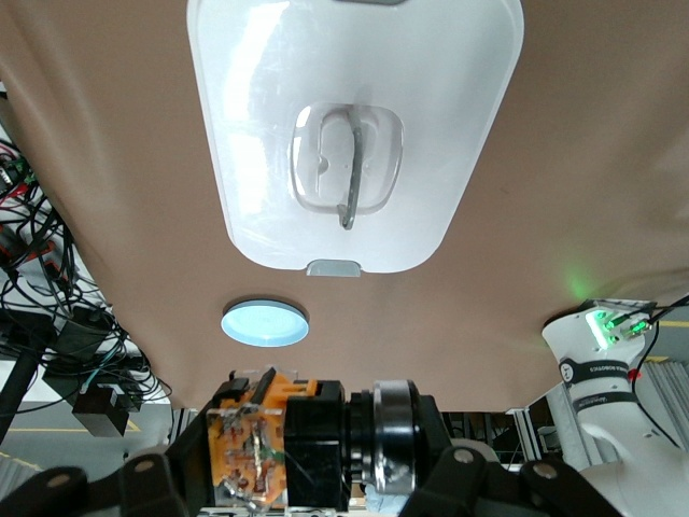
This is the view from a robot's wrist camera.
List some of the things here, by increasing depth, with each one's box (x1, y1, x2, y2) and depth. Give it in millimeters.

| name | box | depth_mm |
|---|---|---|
| white plastic lid | [187, 0, 523, 273] | 345 |
| light blue round disc | [221, 299, 309, 347] | 903 |

